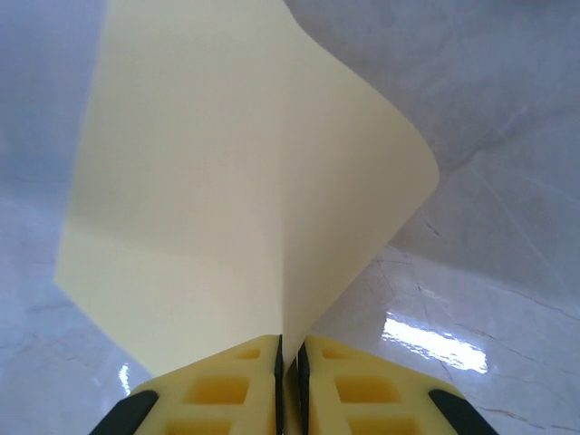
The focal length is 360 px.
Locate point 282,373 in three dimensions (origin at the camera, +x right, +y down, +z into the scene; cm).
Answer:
(-0.1, 3.3, 7.6)

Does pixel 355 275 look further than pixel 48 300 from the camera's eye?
No

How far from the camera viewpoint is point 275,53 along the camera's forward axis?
0.119 meters

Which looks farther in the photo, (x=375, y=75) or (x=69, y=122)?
(x=69, y=122)

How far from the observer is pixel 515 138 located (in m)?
0.096

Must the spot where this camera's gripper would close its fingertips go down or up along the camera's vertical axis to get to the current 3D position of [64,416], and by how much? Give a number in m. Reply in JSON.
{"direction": "down", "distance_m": 0.104}

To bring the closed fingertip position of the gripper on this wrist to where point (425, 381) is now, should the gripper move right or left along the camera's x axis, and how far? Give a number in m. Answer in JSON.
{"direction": "right", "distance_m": 0.024}

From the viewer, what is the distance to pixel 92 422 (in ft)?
0.765

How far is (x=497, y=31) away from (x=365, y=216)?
6.2 cm

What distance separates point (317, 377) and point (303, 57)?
0.096 meters

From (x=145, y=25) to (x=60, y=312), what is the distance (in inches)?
6.93

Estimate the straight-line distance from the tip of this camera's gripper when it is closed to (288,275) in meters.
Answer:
0.048

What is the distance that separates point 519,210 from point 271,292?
3.58 inches

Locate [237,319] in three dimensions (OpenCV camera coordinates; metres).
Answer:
(-0.021, 0.044, 0.157)

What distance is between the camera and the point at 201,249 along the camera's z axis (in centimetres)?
15.5

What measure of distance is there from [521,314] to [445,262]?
1.03 inches

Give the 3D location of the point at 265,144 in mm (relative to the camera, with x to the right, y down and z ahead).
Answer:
(-7, -27, 129)

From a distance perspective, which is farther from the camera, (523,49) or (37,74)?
(37,74)

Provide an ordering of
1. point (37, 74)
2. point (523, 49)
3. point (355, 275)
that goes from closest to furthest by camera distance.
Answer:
point (523, 49), point (355, 275), point (37, 74)

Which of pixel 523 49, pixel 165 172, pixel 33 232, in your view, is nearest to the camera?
pixel 523 49

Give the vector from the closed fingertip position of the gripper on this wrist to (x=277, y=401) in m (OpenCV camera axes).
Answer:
(-0.003, 0.001, -0.023)

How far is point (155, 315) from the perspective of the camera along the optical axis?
0.589ft

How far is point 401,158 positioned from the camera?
11.0cm

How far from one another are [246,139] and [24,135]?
0.139 metres

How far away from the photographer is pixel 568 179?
93mm

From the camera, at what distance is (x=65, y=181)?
18.4 centimetres

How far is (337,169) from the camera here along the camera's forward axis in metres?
0.120
